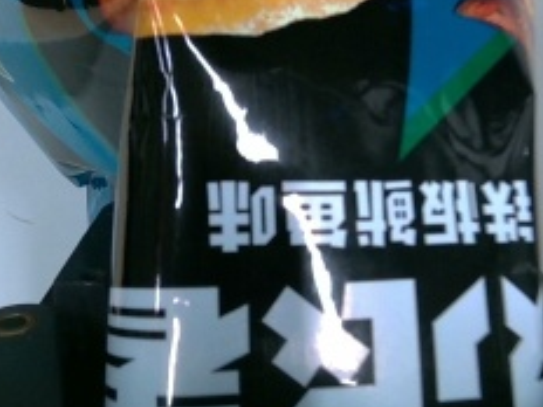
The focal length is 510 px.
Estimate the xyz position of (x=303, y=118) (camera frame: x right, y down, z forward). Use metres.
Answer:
(0.004, -0.010, 0.063)

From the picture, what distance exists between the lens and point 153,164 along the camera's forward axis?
61 mm

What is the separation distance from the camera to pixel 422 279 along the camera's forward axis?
64 mm

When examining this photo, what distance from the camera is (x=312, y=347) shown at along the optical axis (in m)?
0.06

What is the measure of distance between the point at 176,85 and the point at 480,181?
0.04m

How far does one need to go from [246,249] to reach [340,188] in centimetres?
1.4

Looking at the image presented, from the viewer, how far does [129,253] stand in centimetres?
6.1

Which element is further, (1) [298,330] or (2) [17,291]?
(2) [17,291]

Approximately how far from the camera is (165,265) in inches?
2.36

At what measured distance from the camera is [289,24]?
6.3 centimetres

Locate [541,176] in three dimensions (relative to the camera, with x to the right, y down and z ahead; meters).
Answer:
(0.080, -0.008, 0.158)

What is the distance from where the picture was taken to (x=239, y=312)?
6.0 centimetres

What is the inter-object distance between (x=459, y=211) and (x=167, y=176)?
0.04 m

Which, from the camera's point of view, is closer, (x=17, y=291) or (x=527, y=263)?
(x=527, y=263)

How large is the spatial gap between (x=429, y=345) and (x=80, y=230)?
0.12 metres

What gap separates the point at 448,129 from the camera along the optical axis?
6.6 centimetres

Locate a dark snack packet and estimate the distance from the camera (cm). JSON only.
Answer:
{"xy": [324, 270], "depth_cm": 6.2}
